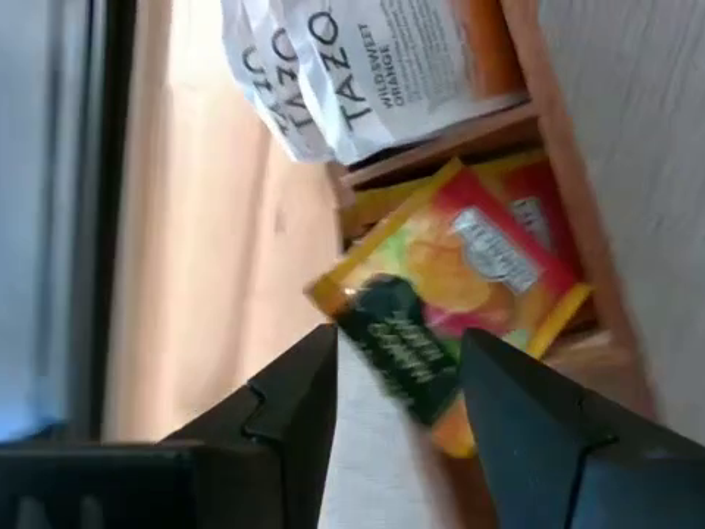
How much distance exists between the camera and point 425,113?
0.137 meters

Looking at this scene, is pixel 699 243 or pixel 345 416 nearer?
pixel 699 243

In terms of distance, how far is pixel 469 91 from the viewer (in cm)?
13.6

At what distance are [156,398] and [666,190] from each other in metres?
0.289

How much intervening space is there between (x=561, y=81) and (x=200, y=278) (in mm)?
205

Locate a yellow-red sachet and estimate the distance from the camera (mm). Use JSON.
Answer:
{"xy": [479, 256], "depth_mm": 138}

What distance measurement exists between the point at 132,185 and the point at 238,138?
8.3cm

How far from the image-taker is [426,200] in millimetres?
140

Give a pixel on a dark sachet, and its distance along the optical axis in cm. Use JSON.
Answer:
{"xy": [398, 350], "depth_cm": 13.4}

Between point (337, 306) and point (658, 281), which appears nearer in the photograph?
point (337, 306)

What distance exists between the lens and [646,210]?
0.561 ft

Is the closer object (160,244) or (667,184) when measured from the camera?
(667,184)

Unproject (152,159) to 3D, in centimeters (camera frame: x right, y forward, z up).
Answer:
(-11.6, 27.9, 6.1)

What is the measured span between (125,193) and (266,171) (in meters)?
0.102

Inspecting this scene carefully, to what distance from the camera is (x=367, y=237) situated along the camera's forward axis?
0.140m

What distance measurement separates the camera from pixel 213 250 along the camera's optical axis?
0.869 feet

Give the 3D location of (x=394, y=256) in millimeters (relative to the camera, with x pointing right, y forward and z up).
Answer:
(12, 138, 2)

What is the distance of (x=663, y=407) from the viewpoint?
174mm

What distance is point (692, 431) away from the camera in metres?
0.170
